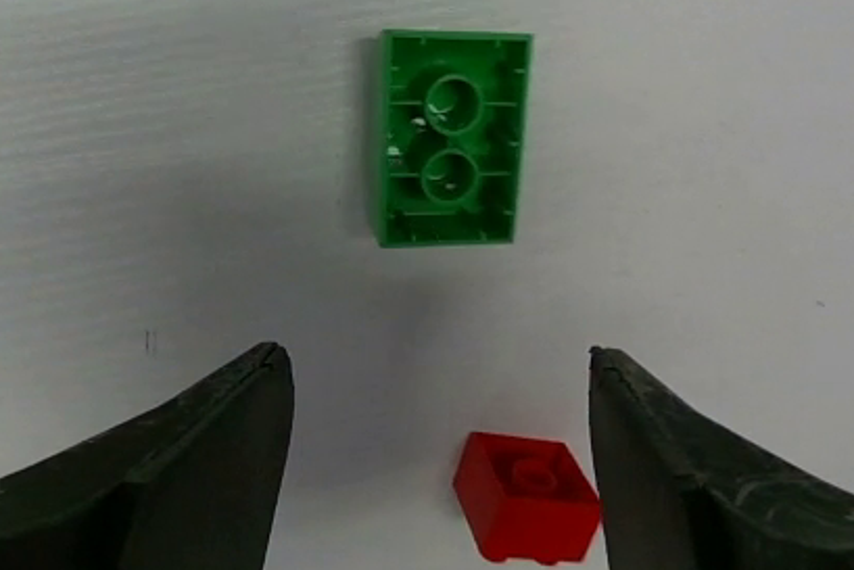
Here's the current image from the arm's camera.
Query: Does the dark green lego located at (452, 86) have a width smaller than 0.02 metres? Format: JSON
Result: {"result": false}
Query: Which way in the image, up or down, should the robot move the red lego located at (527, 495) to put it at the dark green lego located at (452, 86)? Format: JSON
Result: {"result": "up"}
